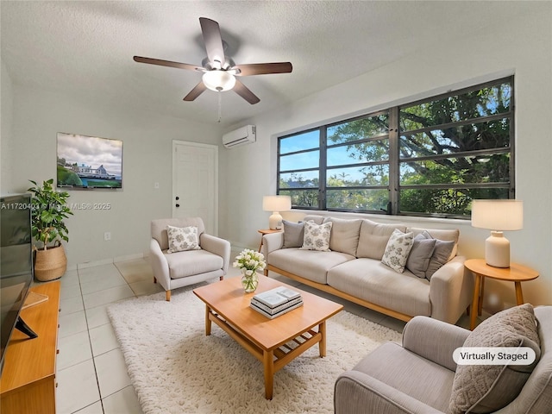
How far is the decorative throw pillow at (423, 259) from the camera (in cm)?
216.0
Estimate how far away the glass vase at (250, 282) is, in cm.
194.8
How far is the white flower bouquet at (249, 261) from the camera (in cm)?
193.6
